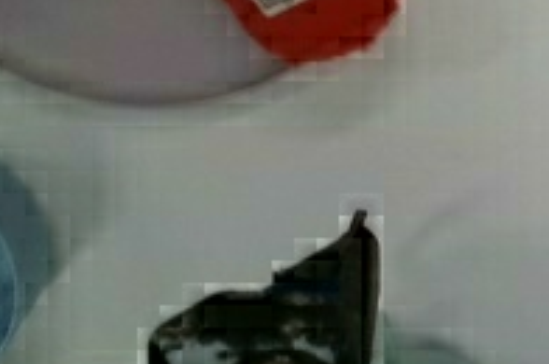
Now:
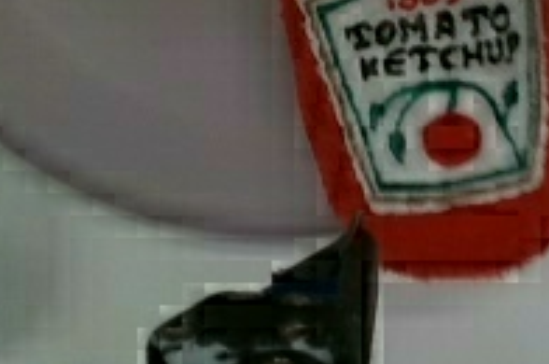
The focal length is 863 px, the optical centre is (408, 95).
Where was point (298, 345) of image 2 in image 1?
on the gripper
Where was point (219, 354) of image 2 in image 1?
on the gripper
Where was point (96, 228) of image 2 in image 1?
out of view
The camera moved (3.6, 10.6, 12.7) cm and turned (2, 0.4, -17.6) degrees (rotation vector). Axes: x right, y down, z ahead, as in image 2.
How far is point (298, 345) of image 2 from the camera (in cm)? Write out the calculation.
Same point in image 1: it moves with the camera, so can't triangulate
Depth: about 10.7 cm
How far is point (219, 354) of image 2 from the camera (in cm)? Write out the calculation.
Same point in image 1: it moves with the camera, so can't triangulate
Depth: about 10.4 cm
